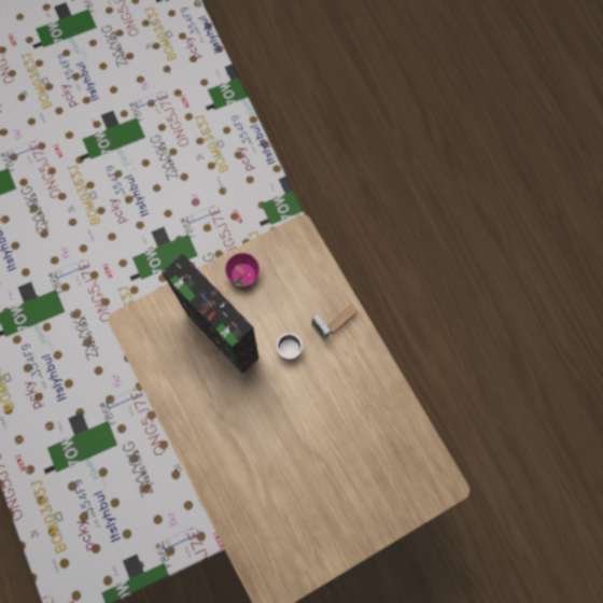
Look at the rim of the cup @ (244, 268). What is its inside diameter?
approx. 5.1cm
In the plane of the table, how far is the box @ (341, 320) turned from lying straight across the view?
approx. 41°
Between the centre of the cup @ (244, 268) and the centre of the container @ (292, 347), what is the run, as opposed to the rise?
approx. 14.1cm
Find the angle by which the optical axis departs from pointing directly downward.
approx. 13°
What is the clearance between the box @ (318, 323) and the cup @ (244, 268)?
approx. 10.8cm
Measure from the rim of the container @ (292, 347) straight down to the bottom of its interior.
approx. 3.5cm
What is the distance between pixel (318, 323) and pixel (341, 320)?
approx. 6.0cm
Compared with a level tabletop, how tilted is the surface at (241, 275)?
approx. 0°
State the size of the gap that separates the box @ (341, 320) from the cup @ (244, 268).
approx. 13.1cm
